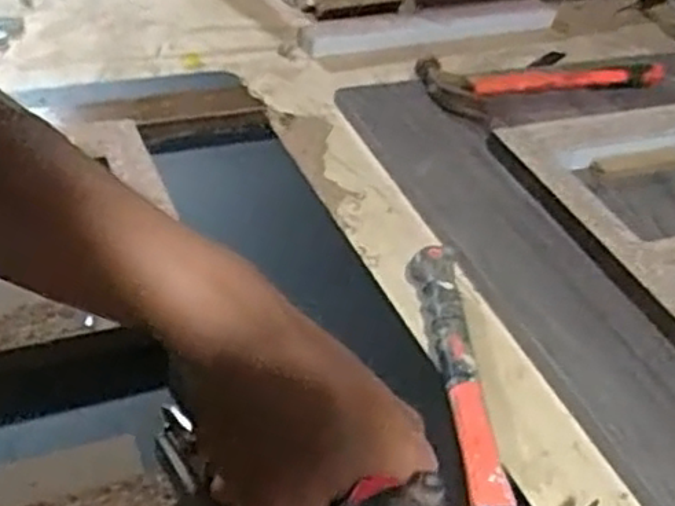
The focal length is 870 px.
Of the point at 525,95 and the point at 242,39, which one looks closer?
the point at 525,95

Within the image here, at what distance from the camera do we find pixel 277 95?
85.6 centimetres

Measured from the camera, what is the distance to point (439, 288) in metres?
0.587

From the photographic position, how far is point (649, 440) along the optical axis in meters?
0.514

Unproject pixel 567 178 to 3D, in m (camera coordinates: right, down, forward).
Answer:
(0.186, -0.060, 0.694)

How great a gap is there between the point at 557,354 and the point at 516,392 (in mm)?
40

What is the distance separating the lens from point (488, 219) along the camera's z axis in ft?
2.218

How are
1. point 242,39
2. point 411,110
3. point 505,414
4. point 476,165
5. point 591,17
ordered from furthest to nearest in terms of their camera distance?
point 591,17 → point 242,39 → point 411,110 → point 476,165 → point 505,414

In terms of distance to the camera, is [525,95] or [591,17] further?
[591,17]

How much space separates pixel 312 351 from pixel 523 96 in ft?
1.965

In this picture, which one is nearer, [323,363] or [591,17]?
[323,363]

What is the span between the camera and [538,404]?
546 millimetres

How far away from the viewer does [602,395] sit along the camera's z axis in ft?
1.776

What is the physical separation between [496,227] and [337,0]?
42.9 cm

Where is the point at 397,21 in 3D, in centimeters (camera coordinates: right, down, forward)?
(6.8, -25.6, 97.2)

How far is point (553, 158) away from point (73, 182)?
51.4cm

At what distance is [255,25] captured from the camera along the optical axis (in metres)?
0.966

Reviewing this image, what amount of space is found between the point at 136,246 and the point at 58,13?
79.9 centimetres

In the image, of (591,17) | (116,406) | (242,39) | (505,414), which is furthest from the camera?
(591,17)

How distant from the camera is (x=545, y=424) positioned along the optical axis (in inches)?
21.01

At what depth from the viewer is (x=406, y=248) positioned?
0.648 metres

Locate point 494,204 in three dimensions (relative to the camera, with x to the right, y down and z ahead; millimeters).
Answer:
(126, -39, 690)

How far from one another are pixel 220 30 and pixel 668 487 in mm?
676
